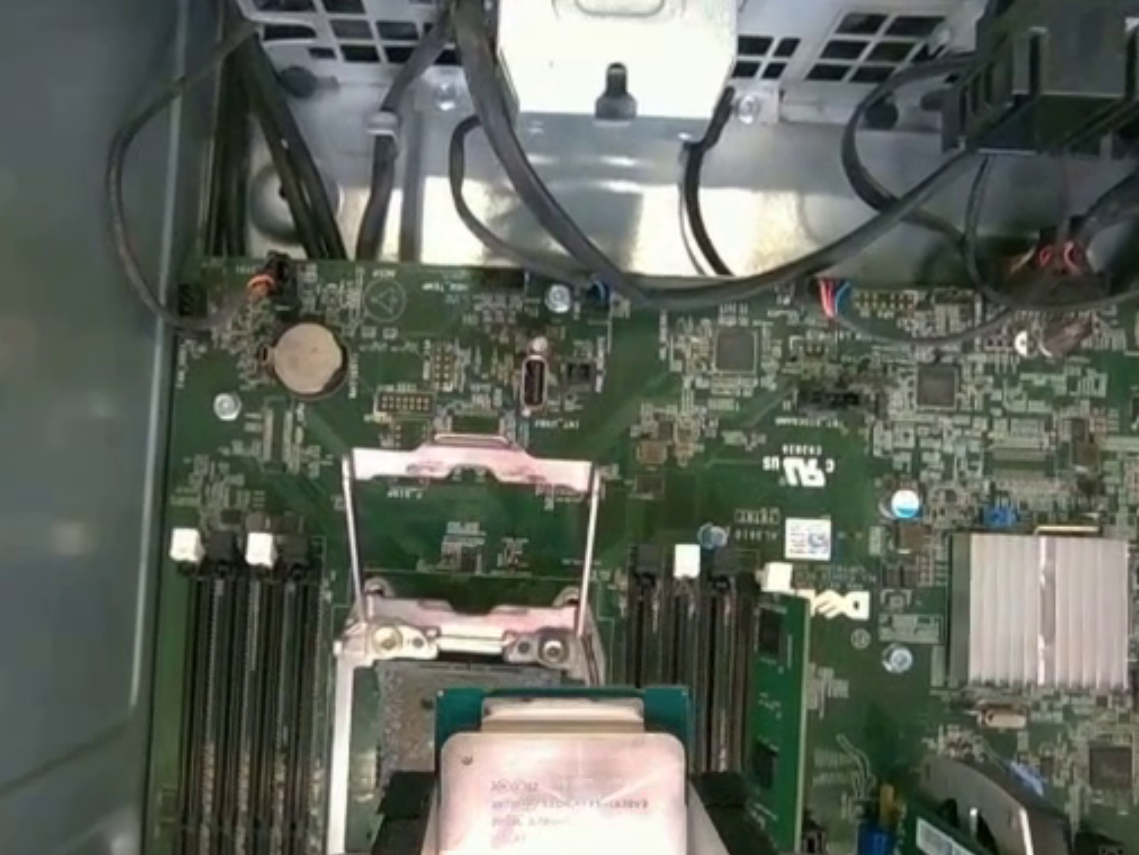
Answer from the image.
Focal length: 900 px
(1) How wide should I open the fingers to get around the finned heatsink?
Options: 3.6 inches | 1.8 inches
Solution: 1.8 inches
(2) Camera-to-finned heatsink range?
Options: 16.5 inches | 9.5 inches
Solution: 9.5 inches
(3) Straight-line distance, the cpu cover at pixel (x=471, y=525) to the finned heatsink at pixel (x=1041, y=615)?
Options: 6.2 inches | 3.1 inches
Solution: 6.2 inches
